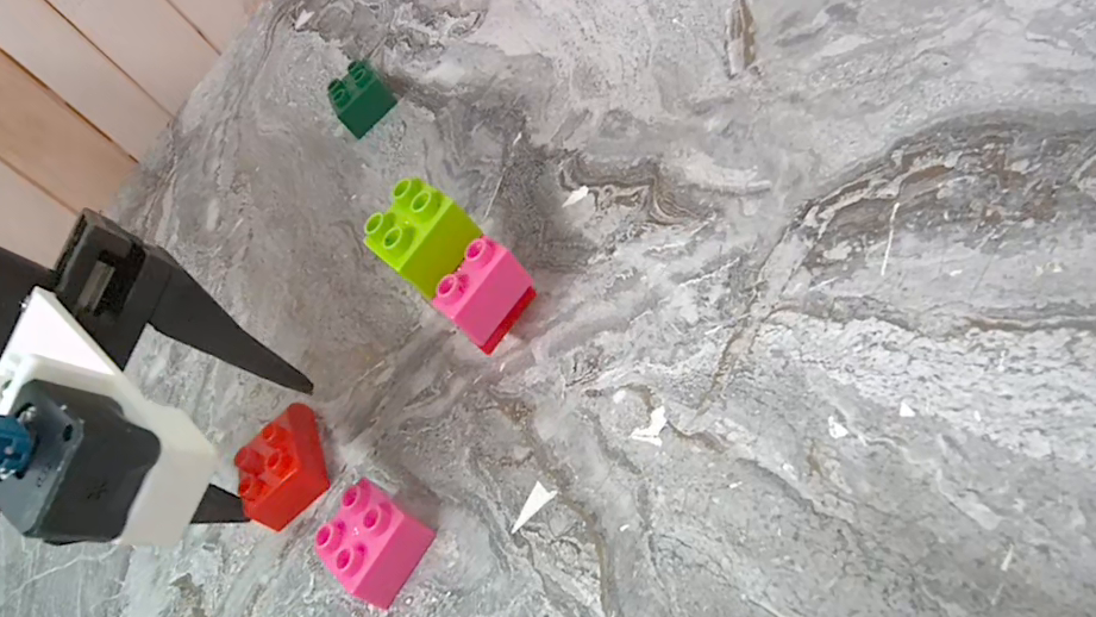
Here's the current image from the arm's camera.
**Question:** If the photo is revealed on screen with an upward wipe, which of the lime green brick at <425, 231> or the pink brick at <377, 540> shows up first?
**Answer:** The pink brick.

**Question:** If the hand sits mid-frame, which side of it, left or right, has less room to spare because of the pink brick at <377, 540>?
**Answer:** Left.

